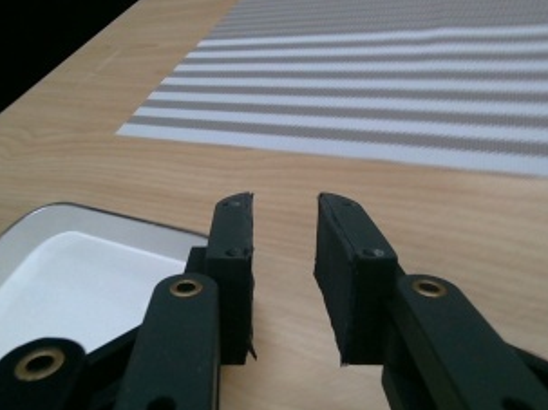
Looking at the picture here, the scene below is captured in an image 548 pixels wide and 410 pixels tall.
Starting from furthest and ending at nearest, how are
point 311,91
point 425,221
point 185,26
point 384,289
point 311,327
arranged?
1. point 185,26
2. point 311,91
3. point 425,221
4. point 311,327
5. point 384,289

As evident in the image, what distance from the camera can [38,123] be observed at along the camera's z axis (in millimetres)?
360

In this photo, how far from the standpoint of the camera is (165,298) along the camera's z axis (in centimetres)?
6.6

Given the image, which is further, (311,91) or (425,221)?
(311,91)

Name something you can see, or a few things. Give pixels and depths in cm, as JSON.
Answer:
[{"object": "tray", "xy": [53, 284], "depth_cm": 20.9}]

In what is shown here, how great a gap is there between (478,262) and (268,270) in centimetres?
9.5

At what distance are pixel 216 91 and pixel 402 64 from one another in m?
0.145

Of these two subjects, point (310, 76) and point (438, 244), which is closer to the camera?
point (438, 244)

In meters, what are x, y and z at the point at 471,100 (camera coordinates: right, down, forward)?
(0.120, -0.064, 0.246)

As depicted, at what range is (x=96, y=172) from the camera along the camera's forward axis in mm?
285

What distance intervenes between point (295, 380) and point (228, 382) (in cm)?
2.8

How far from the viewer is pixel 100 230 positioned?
8.44 inches

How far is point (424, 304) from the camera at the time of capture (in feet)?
0.220

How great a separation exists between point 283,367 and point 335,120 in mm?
162

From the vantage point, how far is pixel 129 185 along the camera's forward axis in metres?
0.267

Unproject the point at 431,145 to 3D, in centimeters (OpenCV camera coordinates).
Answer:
(8.9, -3.4, 22.8)

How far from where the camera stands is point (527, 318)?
0.515 ft

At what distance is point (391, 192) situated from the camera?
212mm
